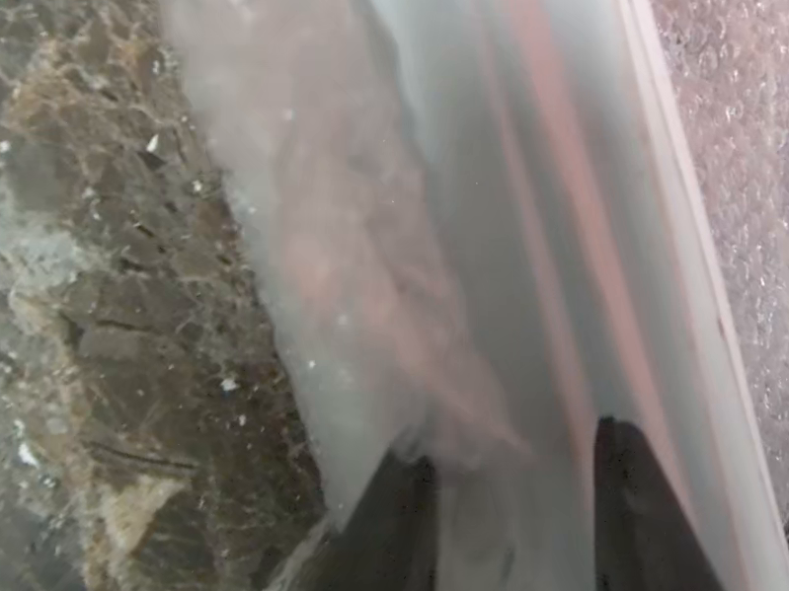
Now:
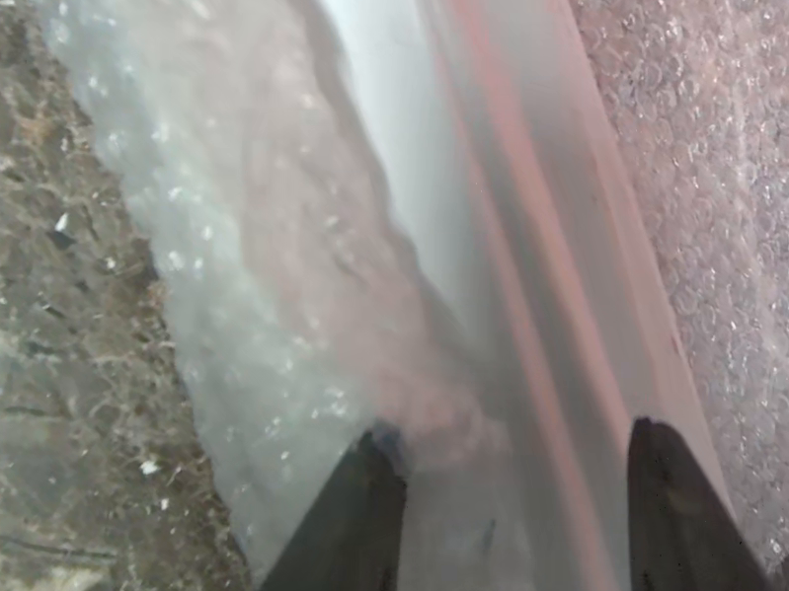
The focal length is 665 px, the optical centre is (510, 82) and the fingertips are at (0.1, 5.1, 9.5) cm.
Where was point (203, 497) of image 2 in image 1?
[278, 415]
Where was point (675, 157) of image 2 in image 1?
[715, 117]
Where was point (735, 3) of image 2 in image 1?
out of view
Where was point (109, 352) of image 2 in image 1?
[194, 272]
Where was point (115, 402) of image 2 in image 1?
[199, 320]
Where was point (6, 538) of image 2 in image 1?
[97, 444]
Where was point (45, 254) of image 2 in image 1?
[137, 173]
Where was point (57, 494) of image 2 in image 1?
[144, 406]
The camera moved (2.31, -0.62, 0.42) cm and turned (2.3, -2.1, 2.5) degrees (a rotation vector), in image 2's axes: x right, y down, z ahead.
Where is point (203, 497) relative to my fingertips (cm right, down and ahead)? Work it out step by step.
Same point in image 1: (278, 415)
Lens distortion: small
Without the rotation = (278, 415) rotated by (-2.3, 2.1, -2.5) degrees = (316, 454)
Shift in x = 316 − 203 = 113 px
Pixels from centre = 316 − 510 = -194 px
Depth = (focal length × move right − pixels from centre × move ahead) / shift = (665 × 2.31 − (-194) × 0.42) / 113 = (1536.15 − (-81.48)) / 113 = 1617.63 / 113 = 14.3 cm
Right of the camera ≈ -6.6 cm
Down from the camera ≈ 8.3 cm
From the fingertips = (right, down, depth) − fingertips = (-6.6, 8.3, 14.3) − (0.1, 5.1, 9.5) = (-6.7, 3.2, 4.8) cm
Between the fingers? no
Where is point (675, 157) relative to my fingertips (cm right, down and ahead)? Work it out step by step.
Same point in image 1: (715, 117)
Lens distortion: small
Without the rotation = (715, 117) rotated by (-2.3, 2.1, -2.5) degrees = (745, 135)
Shift in x = 745 − 675 = 70 px
Pixels from centre = 745 − 510 = 235 px
Depth = (focal length × move right − pixels from centre × move ahead) / shift = (665 × 2.31 − 235 × 0.42) / 70 = (1536.15 − 98.7) / 70 = 1437.45 / 70 = 20.5 cm
Right of the camera = (x − centre x) × depth / focal length = (675 − 510) × 20.5 / 665 = 5.1 cm
Down from the camera = (y − centre y) × depth / focal length = (157 − 82) × 20.5 / 665 = 2.3 cm
From the fingertips = (right, down, depth) − fingertips = (5.1, 2.3, 20.5) − (0.1, 5.1, 9.5) = (5.0, -2.8, 11.0) cm
Between the fingers? no
